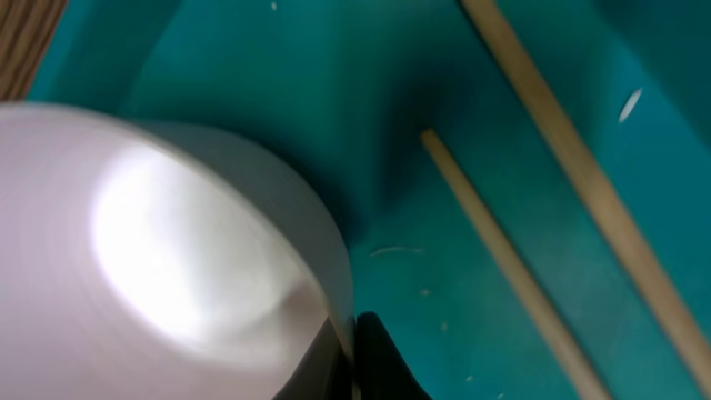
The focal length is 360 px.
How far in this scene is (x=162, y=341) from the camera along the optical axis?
5.07 inches

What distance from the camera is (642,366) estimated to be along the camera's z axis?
114 mm

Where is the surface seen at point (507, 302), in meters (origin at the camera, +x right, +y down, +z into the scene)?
(0.050, 0.033, 0.115)

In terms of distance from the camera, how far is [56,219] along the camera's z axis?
4.27 inches

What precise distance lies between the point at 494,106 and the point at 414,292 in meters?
0.063

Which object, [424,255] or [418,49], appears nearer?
[418,49]

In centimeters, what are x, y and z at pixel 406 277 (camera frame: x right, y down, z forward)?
(1.8, 2.6, 11.9)

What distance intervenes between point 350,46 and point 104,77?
7.5 centimetres

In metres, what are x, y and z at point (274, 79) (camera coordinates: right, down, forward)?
(-0.022, -0.034, 0.103)

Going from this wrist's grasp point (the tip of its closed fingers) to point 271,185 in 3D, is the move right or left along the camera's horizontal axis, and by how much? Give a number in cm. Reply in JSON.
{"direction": "left", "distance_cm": 2.2}

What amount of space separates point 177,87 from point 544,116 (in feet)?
0.346

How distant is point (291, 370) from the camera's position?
12.4cm

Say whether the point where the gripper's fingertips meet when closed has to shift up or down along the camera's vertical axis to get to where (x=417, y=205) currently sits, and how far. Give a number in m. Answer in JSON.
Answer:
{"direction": "up", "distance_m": 0.033}

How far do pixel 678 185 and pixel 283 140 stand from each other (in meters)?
0.108

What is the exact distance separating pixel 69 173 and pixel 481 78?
0.391 ft

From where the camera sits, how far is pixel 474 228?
108 mm

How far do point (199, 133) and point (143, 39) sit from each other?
0.031 meters

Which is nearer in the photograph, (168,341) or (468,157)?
(468,157)

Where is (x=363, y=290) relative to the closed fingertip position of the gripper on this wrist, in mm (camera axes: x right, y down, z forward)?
(4, -3, 28)

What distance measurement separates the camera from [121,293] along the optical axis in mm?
125

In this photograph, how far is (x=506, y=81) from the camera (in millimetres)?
92

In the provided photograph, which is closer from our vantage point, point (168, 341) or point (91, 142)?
point (91, 142)

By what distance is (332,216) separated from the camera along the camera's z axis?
115mm

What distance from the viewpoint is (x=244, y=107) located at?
10.8 cm

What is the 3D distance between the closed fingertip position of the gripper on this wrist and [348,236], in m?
0.032
